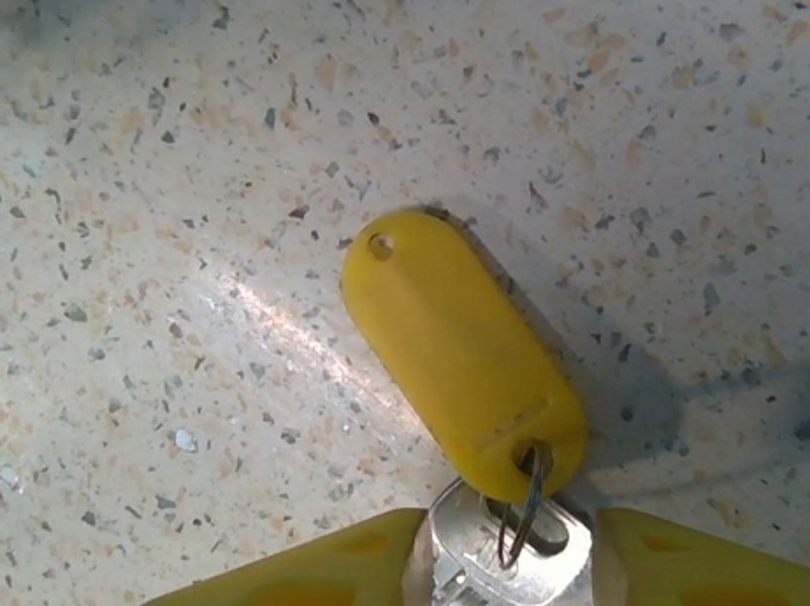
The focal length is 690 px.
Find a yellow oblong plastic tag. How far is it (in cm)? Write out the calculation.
Location: (455, 353)
Edge pixels: (373, 223), (560, 489)
Size in pixels = √((560 − 373)² + (489 − 223)²) = 325 px
True size ≈ 4.8 cm
Depth = focal length × true size ÷ size in pixels = 690 × 4.8 ÷ 325 = 10.2 cm
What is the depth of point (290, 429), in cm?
11.6
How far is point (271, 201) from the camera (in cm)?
11.0
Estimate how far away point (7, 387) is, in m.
0.128
